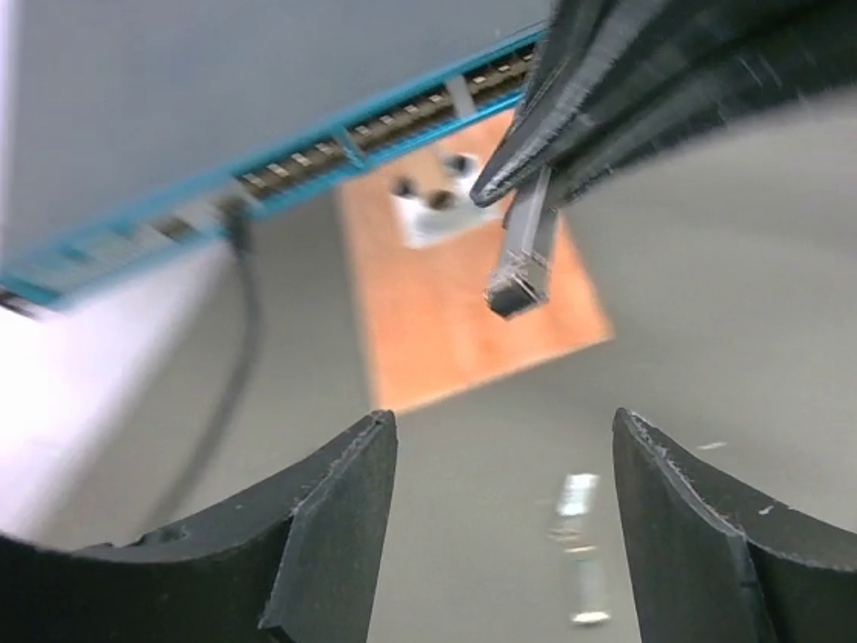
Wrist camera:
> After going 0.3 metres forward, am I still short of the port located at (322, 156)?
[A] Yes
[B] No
B
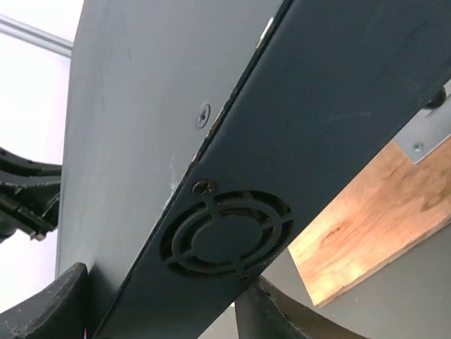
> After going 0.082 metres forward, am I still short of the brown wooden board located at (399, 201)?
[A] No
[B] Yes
B
